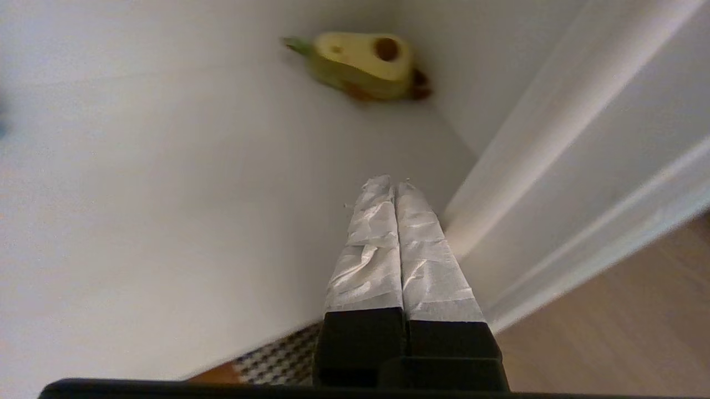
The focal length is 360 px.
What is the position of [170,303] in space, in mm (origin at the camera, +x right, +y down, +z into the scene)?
(-210, 112, 404)

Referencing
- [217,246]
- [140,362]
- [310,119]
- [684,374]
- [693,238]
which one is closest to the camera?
[140,362]

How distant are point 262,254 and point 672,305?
1.44 m

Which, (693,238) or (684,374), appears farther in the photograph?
(693,238)

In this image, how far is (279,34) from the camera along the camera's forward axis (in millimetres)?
687

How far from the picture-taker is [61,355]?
1.160 feet

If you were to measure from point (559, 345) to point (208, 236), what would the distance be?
1.04 meters

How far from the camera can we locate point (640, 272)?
127.2cm

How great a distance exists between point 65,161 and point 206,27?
31.0 cm

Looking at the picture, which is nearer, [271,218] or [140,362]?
[140,362]

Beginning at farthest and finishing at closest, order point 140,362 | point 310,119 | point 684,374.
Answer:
point 684,374 → point 310,119 → point 140,362

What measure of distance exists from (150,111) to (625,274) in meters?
1.52

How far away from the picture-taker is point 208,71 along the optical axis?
26.77 inches

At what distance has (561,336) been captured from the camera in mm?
1060

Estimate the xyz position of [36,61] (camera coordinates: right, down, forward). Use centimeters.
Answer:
(-48.4, -21.7, 54.0)

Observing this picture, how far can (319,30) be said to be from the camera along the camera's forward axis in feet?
2.38

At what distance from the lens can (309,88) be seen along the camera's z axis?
712 mm

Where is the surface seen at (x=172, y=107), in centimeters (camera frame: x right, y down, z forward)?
(-31.0, -16.4, 60.7)

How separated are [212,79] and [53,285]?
43.3 centimetres

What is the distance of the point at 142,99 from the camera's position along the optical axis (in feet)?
1.99

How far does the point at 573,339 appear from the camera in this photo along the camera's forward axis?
1058mm

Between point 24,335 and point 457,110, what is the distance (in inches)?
27.88

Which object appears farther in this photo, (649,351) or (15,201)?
(649,351)
